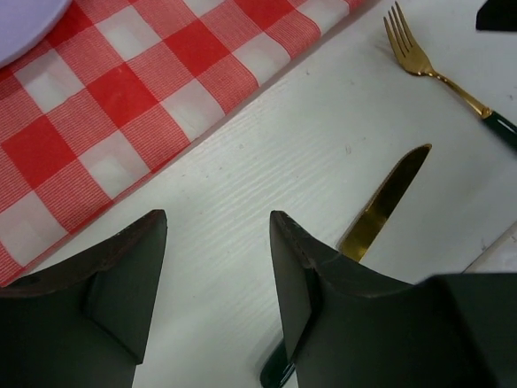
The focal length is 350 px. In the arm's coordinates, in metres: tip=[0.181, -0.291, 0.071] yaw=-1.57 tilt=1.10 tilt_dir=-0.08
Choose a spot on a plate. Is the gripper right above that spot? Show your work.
Plate: at (6, 4)
Going straight down, the gripper lands at: (209, 228)
Offset right in the image ≈ -0.123 m
Offset up in the image ≈ 0.128 m
Image right, in the arm's axes = (cos(yaw), sin(yaw)) = (cos(-1.57), sin(-1.57)) = (0.001, -1.000)
Image up, in the arm's axes = (-sin(yaw), cos(yaw)) = (1.000, 0.001)
Move = offset right × image right + offset up × image up = -0.123 × (0.001, -1.000) + 0.128 × (1.000, 0.001) = (0.128, 0.123) m
Target = tip + move = (0.181, -0.291) + (0.128, 0.123) = (0.309, -0.168) m
Distance to move = √(0.128² + 0.123²) = 0.178 m
Lined up (within 0.02 m)? 0.178 ≥ 0.02, so no
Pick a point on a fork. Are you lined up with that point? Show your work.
Fork: at (413, 60)
Going straight down, the gripper lands at: (209, 228)
Offset right in the image ≈ 0.150 m
Offset up in the image ≈ 0.124 m
Image right, in the arm's axes = (cos(yaw), sin(yaw)) = (cos(-1.57), sin(-1.57)) = (0.001, -1.000)
Image up, in the arm's axes = (-sin(yaw), cos(yaw)) = (1.000, 0.001)
Move = offset right × image right + offset up × image up = 0.150 × (0.001, -1.000) + 0.124 × (1.000, 0.001) = (0.124, -0.150) m
Target = tip + move = (0.181, -0.291) + (0.124, -0.150) = (0.305, -0.441) m
Distance to move = √(0.124² + (-0.150)²) = 0.195 m
Lined up (within 0.02 m)? 0.195 ≥ 0.02, so no
